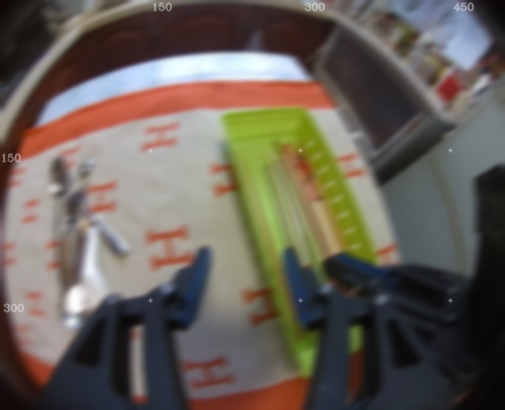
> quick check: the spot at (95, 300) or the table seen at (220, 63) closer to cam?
the spot at (95, 300)
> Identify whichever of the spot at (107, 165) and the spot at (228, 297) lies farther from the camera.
the spot at (107, 165)
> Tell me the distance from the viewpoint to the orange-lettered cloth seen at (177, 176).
about 22.0 cm
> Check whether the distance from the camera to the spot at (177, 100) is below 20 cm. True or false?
false
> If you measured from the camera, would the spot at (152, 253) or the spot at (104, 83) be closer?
the spot at (152, 253)
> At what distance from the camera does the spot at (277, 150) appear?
about 25.3 cm
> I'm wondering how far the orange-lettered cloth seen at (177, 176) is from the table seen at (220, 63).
about 28.2 cm
